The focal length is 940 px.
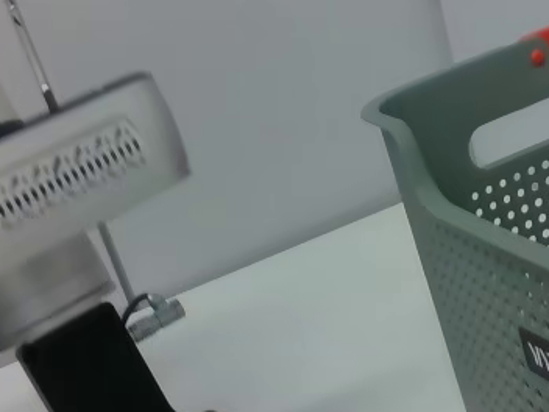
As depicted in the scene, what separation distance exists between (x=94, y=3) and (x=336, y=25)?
0.223 meters

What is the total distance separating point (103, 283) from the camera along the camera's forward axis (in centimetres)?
41.8

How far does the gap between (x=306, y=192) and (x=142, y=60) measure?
0.668ft

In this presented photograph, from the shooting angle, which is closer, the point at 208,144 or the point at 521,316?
the point at 521,316

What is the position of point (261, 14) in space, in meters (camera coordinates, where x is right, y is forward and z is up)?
(-0.012, 0.875, 0.176)

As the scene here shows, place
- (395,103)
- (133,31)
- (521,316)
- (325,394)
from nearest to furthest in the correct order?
(521,316) < (395,103) < (325,394) < (133,31)

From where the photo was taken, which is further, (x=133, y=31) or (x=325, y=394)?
(x=133, y=31)

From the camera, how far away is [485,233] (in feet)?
1.272

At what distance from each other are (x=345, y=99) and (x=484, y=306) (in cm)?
50.9

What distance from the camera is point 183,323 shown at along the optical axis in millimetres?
814

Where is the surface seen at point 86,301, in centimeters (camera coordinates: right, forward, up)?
(-8.0, 40.8, -4.1)

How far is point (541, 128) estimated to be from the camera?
0.837 m

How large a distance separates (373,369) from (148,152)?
296 millimetres

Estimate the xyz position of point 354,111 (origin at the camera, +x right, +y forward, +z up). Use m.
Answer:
(0.079, 0.925, 0.093)

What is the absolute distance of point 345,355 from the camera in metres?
0.668

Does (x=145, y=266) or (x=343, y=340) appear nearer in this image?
(x=343, y=340)

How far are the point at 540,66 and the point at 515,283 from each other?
7.92 inches

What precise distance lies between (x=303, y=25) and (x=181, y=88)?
12.9 centimetres

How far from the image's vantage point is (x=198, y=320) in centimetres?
80.7

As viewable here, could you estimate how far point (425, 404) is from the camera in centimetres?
57.7

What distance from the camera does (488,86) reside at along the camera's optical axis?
1.763 ft

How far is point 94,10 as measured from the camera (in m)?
0.833

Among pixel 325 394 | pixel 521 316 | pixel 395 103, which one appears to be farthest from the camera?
pixel 325 394
